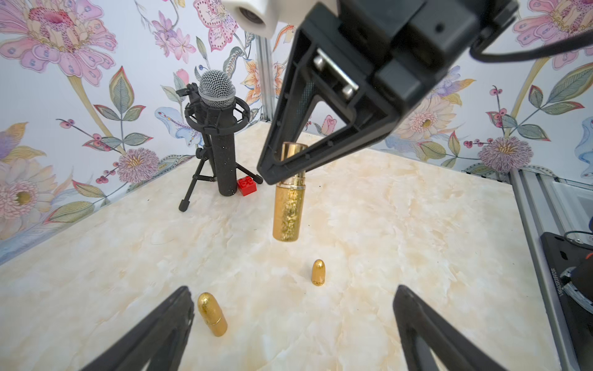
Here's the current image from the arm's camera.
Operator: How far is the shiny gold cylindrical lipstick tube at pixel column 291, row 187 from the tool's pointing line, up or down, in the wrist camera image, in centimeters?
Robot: 3.0 up
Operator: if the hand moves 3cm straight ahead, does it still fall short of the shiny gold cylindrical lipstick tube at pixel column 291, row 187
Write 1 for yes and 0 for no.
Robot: 1
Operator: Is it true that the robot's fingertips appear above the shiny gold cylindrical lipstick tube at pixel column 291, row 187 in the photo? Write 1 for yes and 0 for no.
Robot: 0
